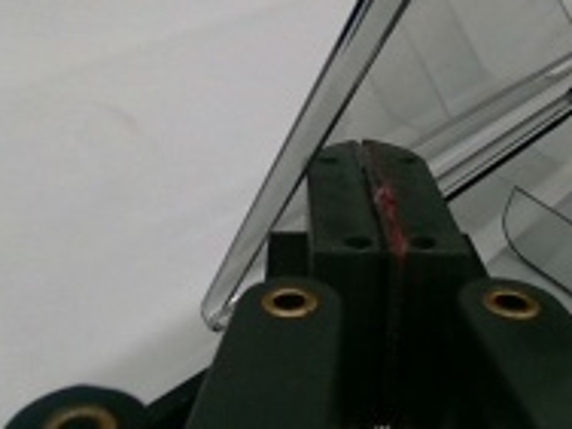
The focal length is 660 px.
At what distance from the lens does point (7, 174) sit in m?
0.233

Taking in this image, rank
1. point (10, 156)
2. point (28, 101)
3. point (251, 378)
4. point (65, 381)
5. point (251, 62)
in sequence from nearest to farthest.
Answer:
point (251, 378) → point (65, 381) → point (10, 156) → point (28, 101) → point (251, 62)

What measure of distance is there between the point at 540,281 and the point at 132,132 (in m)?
0.157

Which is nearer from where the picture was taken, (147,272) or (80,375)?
(80,375)

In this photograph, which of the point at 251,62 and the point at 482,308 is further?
the point at 251,62

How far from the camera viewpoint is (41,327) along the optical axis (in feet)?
0.623

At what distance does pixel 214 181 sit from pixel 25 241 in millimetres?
66

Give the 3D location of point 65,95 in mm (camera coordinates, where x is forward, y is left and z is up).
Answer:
(269, 90, 49)

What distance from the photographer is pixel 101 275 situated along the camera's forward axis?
20.4 centimetres

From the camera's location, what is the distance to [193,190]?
0.770ft

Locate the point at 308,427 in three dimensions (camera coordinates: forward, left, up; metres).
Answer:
(0.056, -0.002, -0.017)

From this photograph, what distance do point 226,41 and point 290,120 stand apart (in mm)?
68

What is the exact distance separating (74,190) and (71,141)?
0.027m

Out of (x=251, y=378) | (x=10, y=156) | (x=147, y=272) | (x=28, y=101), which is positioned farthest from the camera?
(x=28, y=101)

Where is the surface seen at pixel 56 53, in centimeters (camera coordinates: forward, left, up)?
(29.1, 10.3, 7.2)

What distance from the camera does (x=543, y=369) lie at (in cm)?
6.2

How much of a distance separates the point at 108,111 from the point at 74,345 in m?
0.111

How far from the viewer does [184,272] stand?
8.21 inches

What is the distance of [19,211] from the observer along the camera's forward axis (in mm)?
220

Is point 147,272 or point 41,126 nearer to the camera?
point 147,272

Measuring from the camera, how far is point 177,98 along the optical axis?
274 mm

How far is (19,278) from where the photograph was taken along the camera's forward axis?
20.1cm

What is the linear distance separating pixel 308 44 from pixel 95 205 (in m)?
0.142
